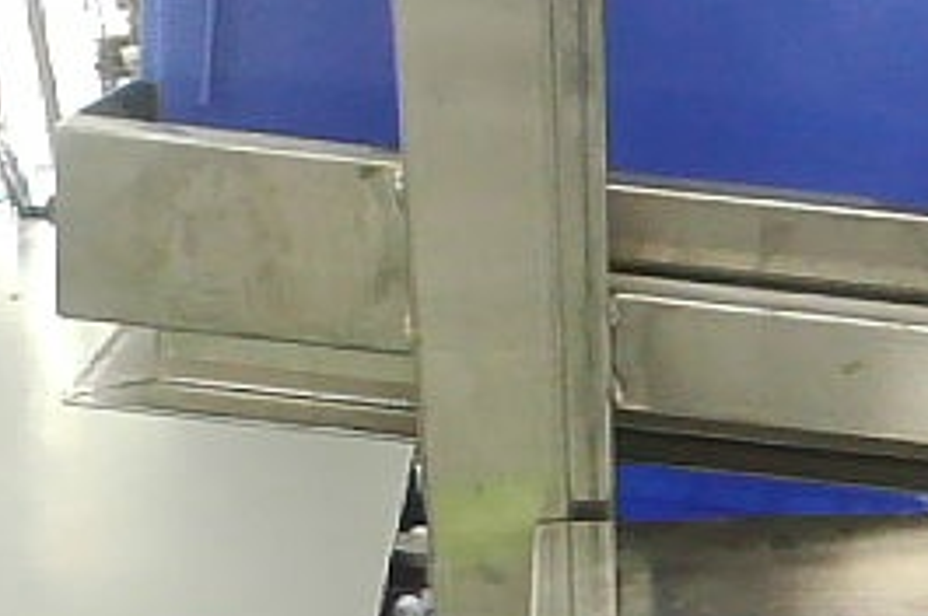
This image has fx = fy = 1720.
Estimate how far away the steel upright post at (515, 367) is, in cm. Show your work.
Physical span ≈ 6.2 cm
Endpoints: (417, 369), (606, 366)
Apparent span = √((606 - 417)² + (369 - 366)²) = 189 px
Distance from the camera = focal length · physical span / apparent span = 1720 · 6.2 / 189 = 56.4 cm
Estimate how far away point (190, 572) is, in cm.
245.3
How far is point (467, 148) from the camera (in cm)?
54.1
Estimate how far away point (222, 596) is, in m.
2.371
